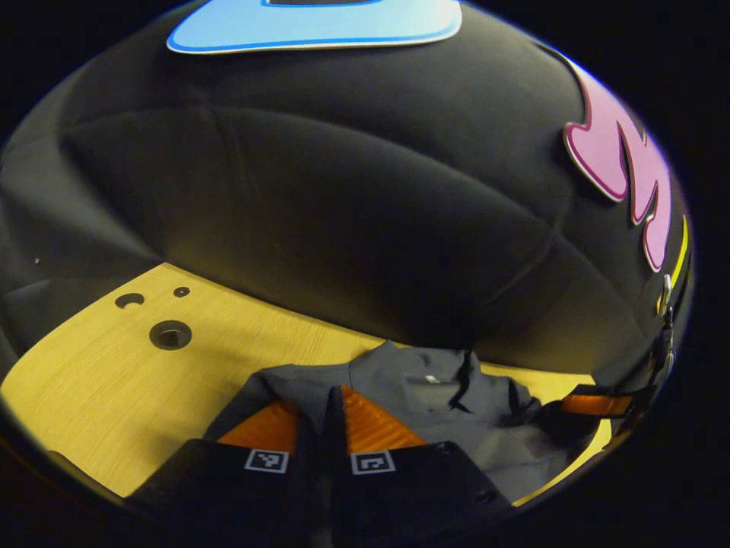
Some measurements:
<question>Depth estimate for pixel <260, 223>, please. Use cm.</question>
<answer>21.1</answer>
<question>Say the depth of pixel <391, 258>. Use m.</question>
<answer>0.225</answer>
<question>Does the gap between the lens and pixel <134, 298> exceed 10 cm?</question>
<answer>Yes</answer>
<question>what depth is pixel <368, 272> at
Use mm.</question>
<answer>241</answer>
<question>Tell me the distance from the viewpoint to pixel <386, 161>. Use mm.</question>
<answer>165</answer>
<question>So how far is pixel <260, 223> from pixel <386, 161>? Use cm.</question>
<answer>13.2</answer>
